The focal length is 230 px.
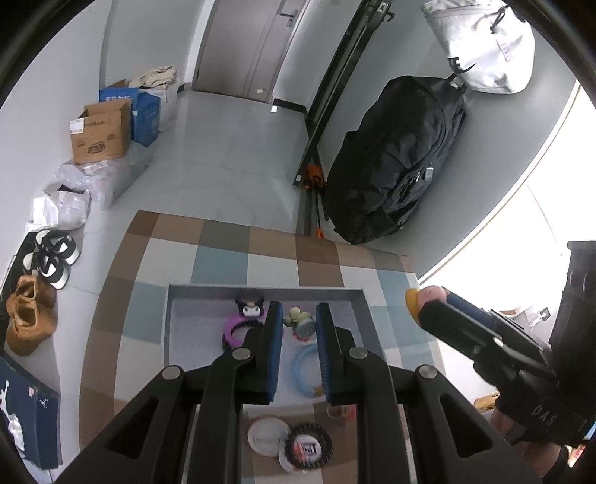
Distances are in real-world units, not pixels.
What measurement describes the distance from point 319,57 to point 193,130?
1.43 meters

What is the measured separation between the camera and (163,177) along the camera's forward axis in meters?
0.88

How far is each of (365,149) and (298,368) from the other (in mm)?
454

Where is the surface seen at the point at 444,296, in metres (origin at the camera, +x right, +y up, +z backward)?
(0.084, -0.024, -0.110)

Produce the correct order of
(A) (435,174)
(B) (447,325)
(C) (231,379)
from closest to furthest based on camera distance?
1. (C) (231,379)
2. (B) (447,325)
3. (A) (435,174)

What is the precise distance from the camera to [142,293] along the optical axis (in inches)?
7.66

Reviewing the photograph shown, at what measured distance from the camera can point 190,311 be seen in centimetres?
19.2

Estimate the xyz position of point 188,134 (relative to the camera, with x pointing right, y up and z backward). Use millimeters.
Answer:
(-668, 732, -1161)

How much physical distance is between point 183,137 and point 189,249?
4.096 feet

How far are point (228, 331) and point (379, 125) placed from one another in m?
0.49

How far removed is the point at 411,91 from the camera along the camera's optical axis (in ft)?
1.13

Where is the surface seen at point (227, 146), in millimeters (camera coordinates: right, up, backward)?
(-412, 630, -1198)

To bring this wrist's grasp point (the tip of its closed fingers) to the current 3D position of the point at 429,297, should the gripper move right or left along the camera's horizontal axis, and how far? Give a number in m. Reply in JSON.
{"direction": "right", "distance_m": 0.073}

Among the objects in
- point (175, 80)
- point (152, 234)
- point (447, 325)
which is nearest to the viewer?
point (447, 325)

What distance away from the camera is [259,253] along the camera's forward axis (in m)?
0.28

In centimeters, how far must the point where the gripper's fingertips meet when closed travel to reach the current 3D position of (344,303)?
11.5

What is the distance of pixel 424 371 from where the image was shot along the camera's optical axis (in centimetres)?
6.3

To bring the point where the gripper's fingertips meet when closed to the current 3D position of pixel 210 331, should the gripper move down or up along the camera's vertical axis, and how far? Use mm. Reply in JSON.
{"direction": "down", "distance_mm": 39}

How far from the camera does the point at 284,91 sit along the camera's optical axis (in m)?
1.86

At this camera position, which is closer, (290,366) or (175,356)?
(175,356)

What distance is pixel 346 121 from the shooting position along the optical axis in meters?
0.96

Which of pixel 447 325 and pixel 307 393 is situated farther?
pixel 307 393

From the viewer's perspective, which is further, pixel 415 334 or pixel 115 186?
pixel 115 186

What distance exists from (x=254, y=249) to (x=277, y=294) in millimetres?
103

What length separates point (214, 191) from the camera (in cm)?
93.3

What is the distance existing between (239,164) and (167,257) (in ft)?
3.36

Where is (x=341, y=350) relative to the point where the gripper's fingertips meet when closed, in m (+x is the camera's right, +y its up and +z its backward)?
(0.017, -0.002, 0.049)
